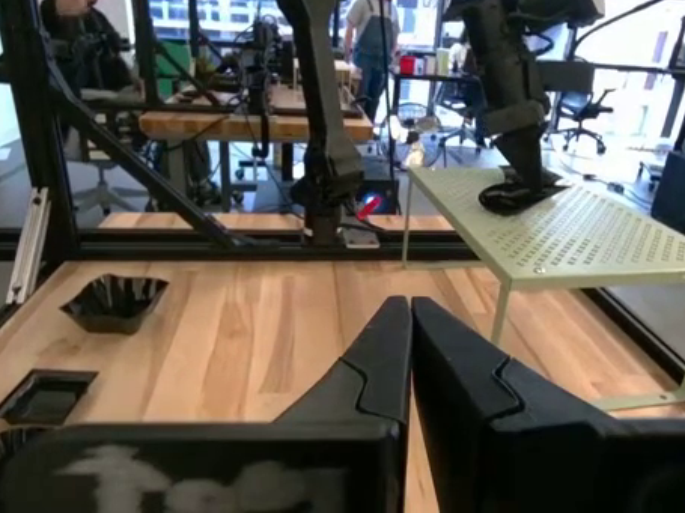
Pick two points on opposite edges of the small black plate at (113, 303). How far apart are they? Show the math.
True size ≈ 8.8 cm
Edges: (70, 301), (153, 308)
Size in pixels = √((153 - 70)² + (308 - 301)²) = 83 px
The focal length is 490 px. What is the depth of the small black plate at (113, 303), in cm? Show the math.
Depth = focal length × true size / size in pixels = 490 × 8.8 / 83 = 52.0 cm
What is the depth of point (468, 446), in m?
0.066
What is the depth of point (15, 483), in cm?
3.6
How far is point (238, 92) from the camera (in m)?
1.678
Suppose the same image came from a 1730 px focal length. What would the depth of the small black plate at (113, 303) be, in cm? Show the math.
Depth = focal length × true size / size in pixels = 1730 × 8.8 / 83 = 183.4 cm
